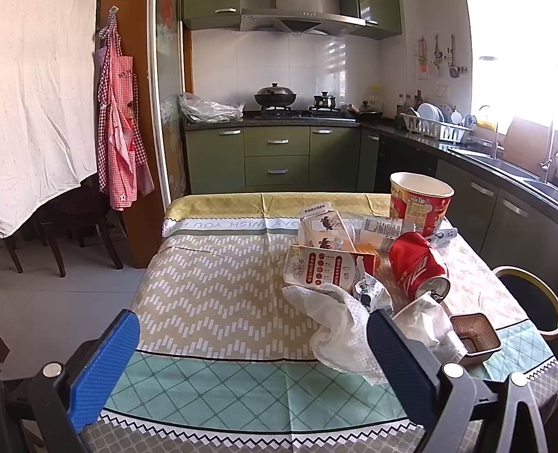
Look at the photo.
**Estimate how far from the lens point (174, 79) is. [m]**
1.49

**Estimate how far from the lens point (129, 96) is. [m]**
1.07

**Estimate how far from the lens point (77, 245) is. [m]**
1.75

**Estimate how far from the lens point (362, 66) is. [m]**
2.14

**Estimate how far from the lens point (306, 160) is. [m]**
1.95

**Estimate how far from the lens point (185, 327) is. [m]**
0.30

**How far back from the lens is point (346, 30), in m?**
1.79

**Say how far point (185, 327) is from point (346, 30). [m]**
2.39

